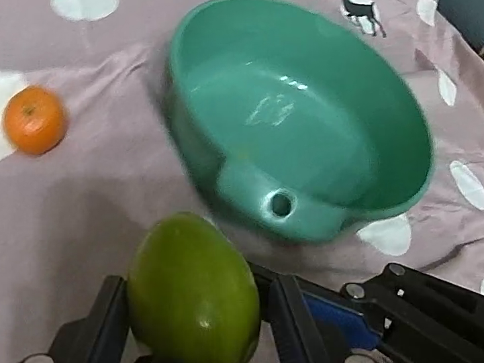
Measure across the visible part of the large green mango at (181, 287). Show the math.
Real size ≈ 4.0 cm
Opposite edges: (131, 262), (260, 327)
Apparent size = √((260 - 131)² + (327 - 262)²) = 144 px
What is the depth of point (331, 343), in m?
0.09
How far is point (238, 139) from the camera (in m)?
0.33
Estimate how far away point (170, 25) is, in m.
0.39
